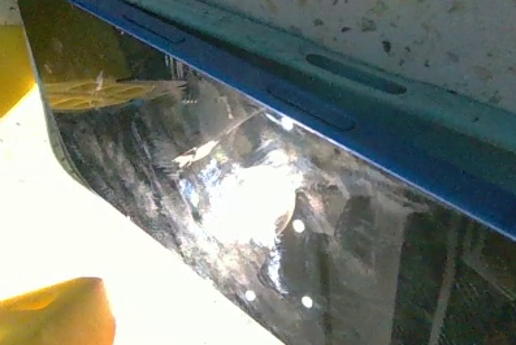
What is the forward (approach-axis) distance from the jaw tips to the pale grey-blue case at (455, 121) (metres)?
The pale grey-blue case at (455, 121): 0.015 m.
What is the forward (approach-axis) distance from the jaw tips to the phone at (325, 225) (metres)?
The phone at (325, 225): 0.007 m.
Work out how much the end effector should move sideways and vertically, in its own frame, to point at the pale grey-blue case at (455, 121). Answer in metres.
Move the gripper 0.025 m to the right and 0.029 m up.
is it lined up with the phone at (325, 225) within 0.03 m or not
yep
